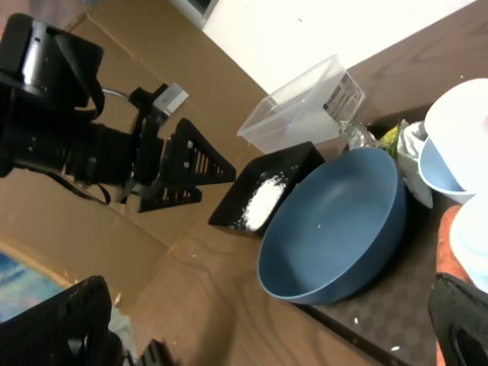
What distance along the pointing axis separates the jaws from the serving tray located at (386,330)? around 0.124 meters
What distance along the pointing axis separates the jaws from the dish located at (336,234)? around 0.271 meters
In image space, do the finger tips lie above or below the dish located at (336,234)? below
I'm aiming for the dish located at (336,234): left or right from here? right
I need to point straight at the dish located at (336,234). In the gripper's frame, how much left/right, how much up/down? right 0.089 meters, down 0.156 meters
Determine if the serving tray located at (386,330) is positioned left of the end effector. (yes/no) no
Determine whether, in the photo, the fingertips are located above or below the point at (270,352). above
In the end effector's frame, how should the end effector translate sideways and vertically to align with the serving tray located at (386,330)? right 0.102 meters, down 0.154 meters
